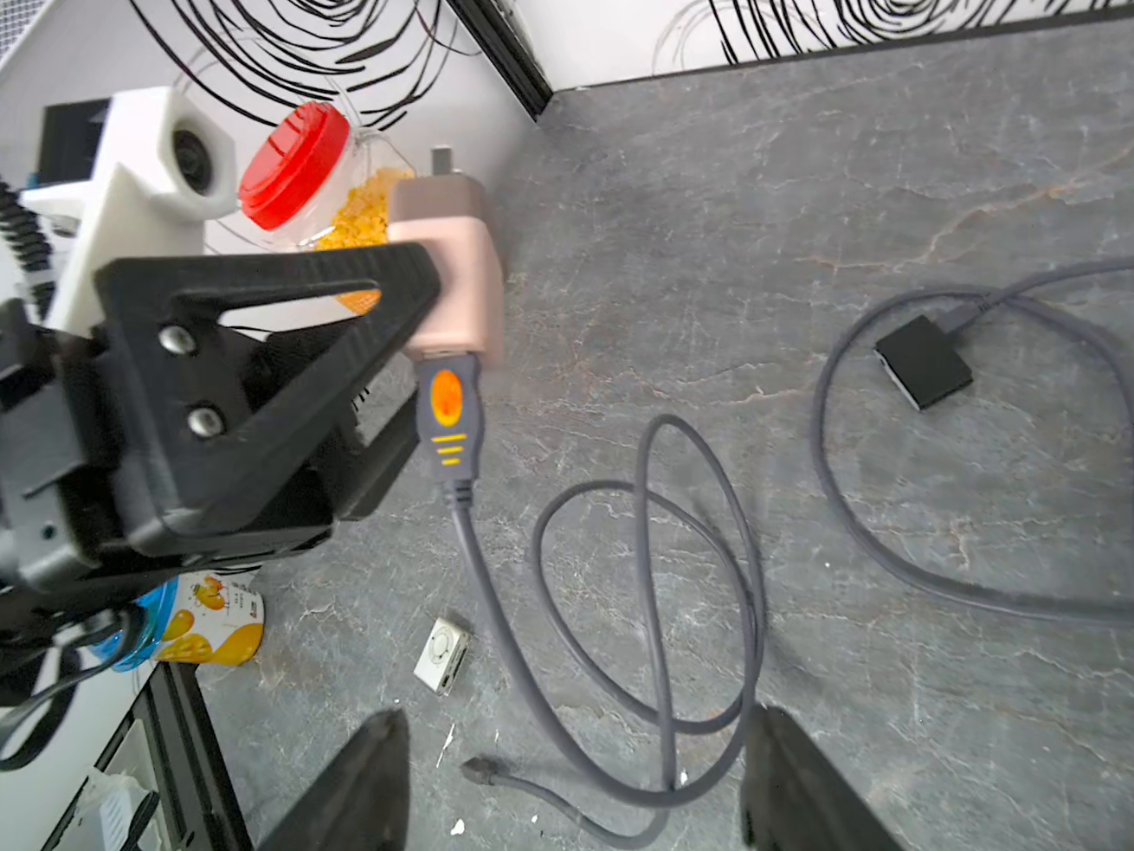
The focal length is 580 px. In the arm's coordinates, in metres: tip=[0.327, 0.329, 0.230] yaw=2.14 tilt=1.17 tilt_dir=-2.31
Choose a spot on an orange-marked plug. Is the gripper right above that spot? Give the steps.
Orange-marked plug: pixel (449, 417)
Going straight down, the gripper lands at: (853, 817)
Gap right in the picture ≈ -0.044 m
Gap up in the picture ≈ 0.077 m
Picture right, in the arm's axes = (cos(yaw), sin(yaw)) = (cos(2.14), sin(2.14)) = (-0.539, 0.842)
Picture up, in the arm's axes = (-sin(yaw), cos(yaw)) = (-0.842, -0.539)
Move = gap right · picture right + gap up · picture up = -0.044 · (-0.539, 0.842) + 0.077 · (-0.842, -0.539) = (-0.041, -0.079) m
Target = tip + move = (0.327, 0.329) + (-0.041, -0.079) = (0.286, 0.250) m
Distance to move = √((-0.041)² + (-0.079)²) = 0.089 m
Lined up (within 0.02 m)? 0.089 ≥ 0.02, so no
